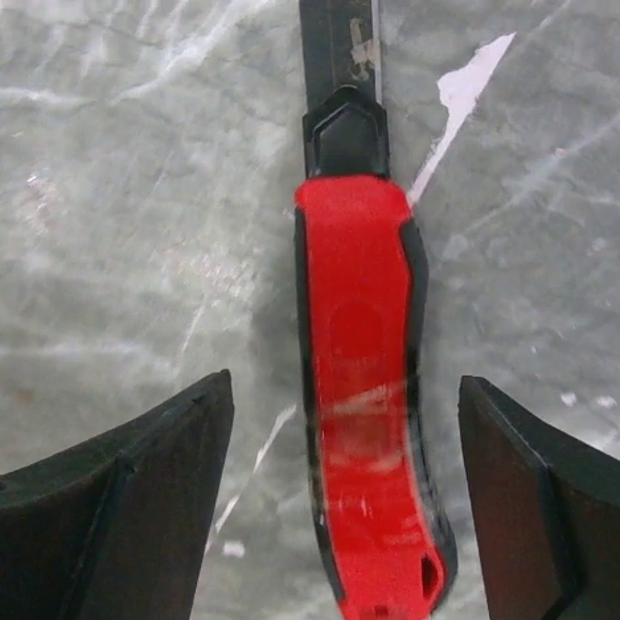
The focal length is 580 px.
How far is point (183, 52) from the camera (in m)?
0.134
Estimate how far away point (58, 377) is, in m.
0.172
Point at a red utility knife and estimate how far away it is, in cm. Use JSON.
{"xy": [384, 532], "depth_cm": 16.0}
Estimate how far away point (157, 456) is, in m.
0.098
